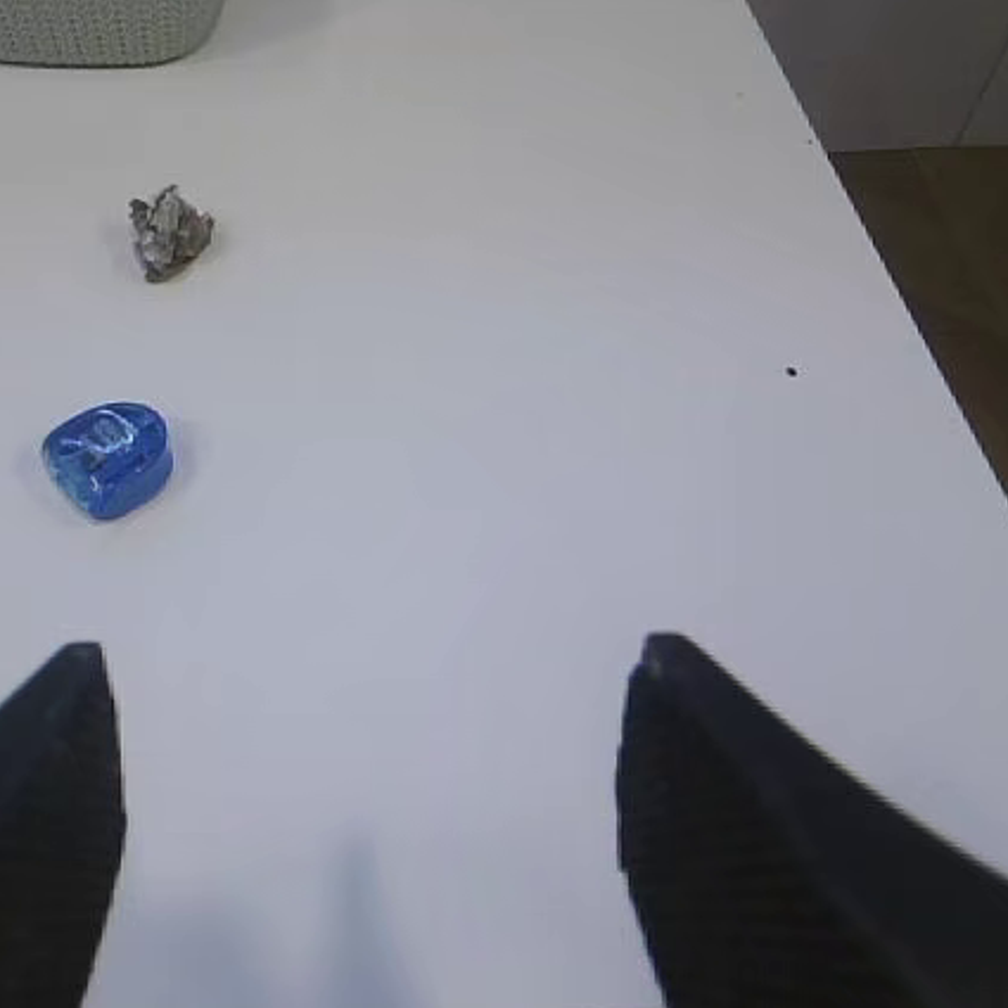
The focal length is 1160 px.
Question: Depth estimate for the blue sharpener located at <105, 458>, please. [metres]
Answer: 0.387 m.

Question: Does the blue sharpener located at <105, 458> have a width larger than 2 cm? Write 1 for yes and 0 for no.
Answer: 1

